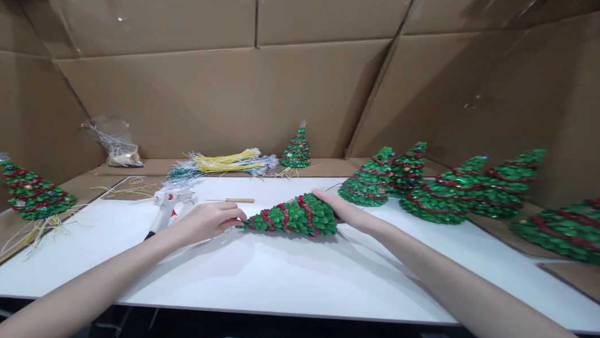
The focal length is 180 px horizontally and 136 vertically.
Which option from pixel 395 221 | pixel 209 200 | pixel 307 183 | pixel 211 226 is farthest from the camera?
pixel 307 183

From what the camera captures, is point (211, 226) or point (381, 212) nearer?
point (211, 226)

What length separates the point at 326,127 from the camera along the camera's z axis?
707 millimetres

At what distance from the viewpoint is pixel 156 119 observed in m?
0.52

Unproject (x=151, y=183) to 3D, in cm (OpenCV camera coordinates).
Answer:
(-42.4, 5.5, 41.3)

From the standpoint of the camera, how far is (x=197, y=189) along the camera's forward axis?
44.2 cm

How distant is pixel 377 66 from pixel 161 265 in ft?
2.63

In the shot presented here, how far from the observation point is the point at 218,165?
51.6cm

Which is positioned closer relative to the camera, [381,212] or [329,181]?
[381,212]

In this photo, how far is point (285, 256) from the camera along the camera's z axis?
299 mm

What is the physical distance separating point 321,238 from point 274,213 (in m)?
0.11

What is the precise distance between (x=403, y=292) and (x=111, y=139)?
0.91 meters

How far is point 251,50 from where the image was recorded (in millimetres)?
497

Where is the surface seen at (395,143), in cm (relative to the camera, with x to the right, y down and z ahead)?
(29.9, -11.4, 77.5)

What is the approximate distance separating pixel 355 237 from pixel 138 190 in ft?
1.77

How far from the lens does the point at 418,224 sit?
45.8cm

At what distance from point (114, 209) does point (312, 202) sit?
434mm

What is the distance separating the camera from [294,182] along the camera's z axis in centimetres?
55.1

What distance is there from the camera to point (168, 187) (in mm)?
416

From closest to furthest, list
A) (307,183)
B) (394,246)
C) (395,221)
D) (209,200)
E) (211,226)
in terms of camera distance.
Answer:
(211,226) < (394,246) < (209,200) < (395,221) < (307,183)

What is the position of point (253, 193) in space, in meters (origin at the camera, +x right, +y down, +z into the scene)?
(-0.119, 0.088, 0.463)

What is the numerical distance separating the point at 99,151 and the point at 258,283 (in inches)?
31.27

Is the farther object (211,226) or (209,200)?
(209,200)
